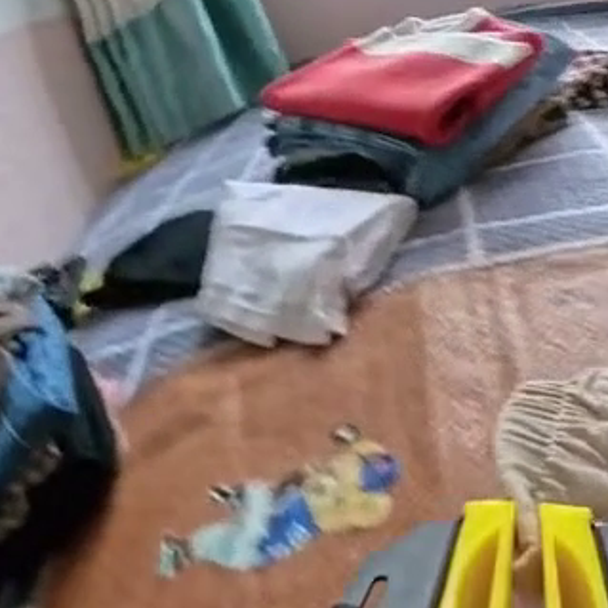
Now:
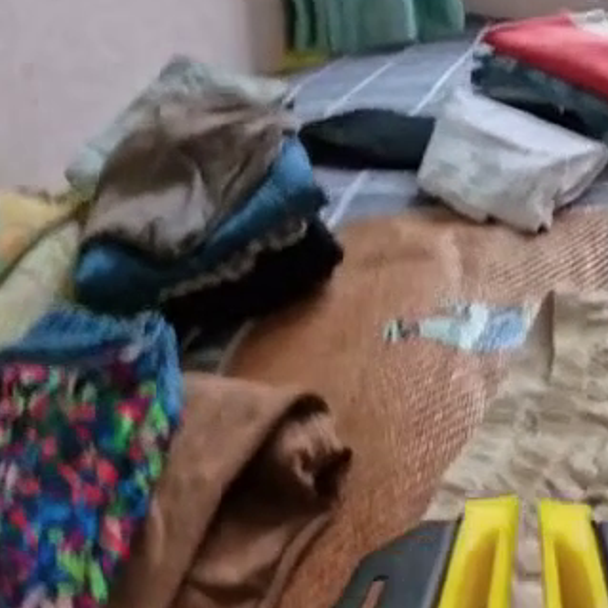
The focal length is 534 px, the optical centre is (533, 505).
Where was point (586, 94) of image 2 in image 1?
[374, 135]
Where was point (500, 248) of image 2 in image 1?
[288, 382]
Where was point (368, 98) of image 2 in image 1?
[187, 198]
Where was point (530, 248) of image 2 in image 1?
[322, 371]
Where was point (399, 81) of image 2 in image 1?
[221, 164]
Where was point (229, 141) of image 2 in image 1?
out of view
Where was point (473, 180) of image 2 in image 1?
[250, 297]
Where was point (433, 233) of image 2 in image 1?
[218, 383]
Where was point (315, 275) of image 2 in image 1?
[96, 490]
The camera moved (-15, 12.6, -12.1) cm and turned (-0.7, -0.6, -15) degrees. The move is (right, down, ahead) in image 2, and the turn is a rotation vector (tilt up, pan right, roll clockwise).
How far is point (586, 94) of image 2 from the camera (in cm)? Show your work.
Match in image 1: (374, 135)
Lens distortion: too large to triangulate
Depth ≈ 69.6 cm
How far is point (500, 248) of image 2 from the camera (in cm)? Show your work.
Match in image 1: (288, 382)
Lens distortion: too large to triangulate
Depth ≈ 58.3 cm
